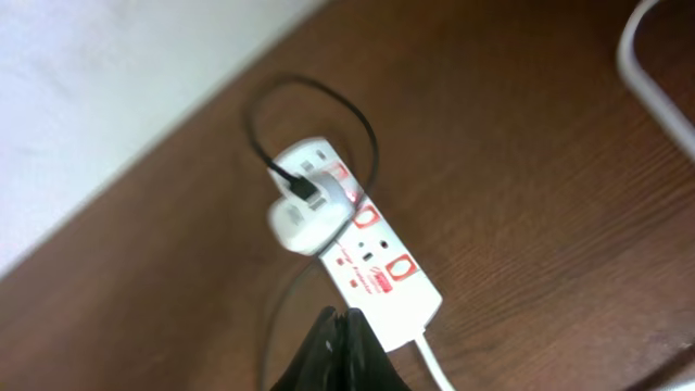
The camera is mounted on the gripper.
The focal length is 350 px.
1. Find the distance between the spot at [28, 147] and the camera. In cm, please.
39.1
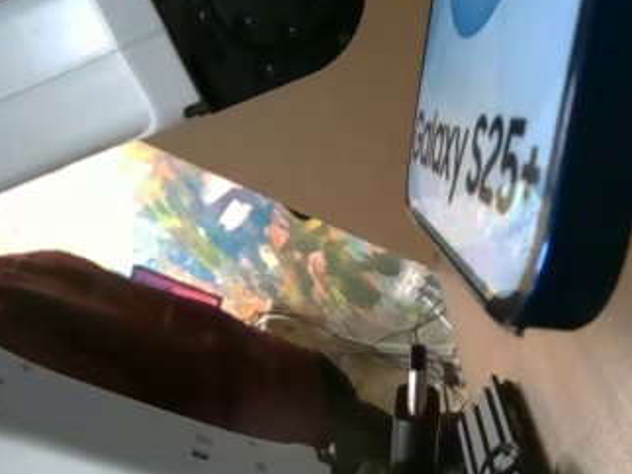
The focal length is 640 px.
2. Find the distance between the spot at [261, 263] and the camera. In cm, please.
277.1
